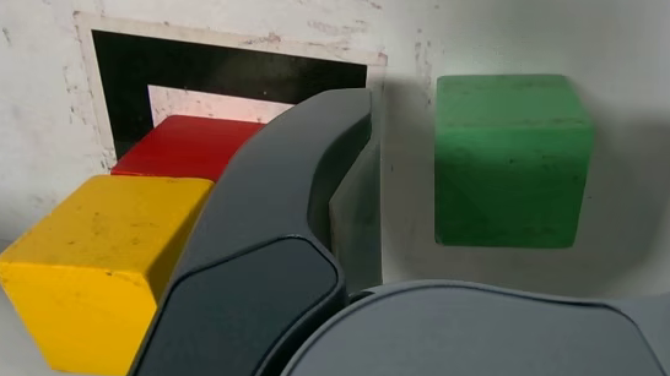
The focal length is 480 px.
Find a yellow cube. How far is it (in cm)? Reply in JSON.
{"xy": [95, 265], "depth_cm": 11.3}
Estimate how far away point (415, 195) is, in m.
0.187
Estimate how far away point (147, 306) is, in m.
0.115
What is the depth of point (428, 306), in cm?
6.2
